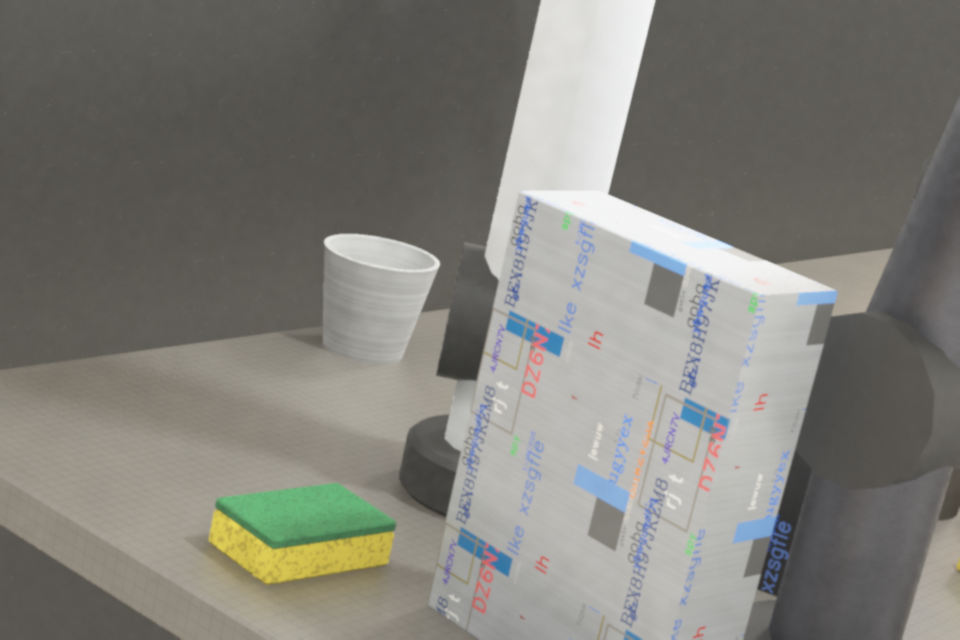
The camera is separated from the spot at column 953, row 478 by 132.7 cm.
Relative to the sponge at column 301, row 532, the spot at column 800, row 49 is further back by 112.6 cm.
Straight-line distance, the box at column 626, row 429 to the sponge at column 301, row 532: 19.9 cm.
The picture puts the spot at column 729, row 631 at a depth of 94.1 cm.
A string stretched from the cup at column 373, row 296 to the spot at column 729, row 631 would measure 50.8 cm.
